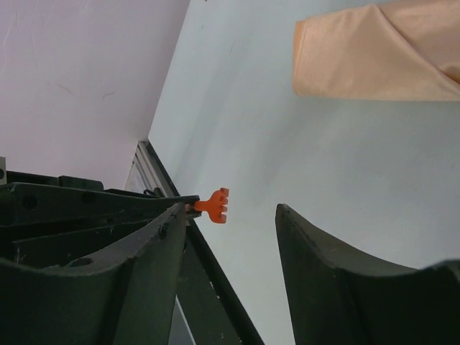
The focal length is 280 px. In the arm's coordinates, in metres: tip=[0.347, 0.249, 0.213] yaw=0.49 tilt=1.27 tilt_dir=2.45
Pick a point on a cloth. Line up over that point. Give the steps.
Cloth: at (392, 50)
Where the gripper would land: (391, 215)
Error right in the picture: about 0.031 m
Error up in the picture: about 0.145 m
Picture right, in the arm's axes = (cos(yaw), sin(yaw)) = (cos(0.49), sin(0.49)) = (0.882, 0.471)
Picture up, in the arm's axes = (-sin(yaw), cos(yaw)) = (-0.471, 0.882)
Move = error right * picture right + error up * picture up = 0.031 * (0.882, 0.471) + 0.145 * (-0.471, 0.882) = (-0.041, 0.142) m
New position = tip + move = (0.347, 0.249) + (-0.041, 0.142) = (0.306, 0.391) m
Distance to move = sqrt((-0.041)^2 + 0.142^2) = 0.148 m
Lined up before moving (within 0.02 m)? 0.148 >= 0.02, so no
